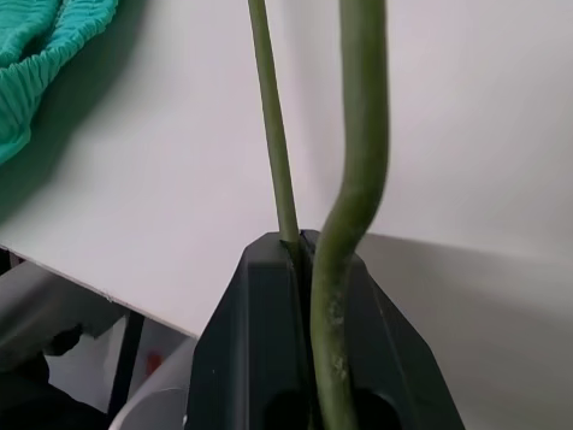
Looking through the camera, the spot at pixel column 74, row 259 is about 15.9 cm away.
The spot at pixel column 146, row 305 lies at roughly 14.2 cm from the camera.
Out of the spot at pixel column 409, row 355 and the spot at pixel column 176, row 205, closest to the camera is the spot at pixel column 409, row 355.
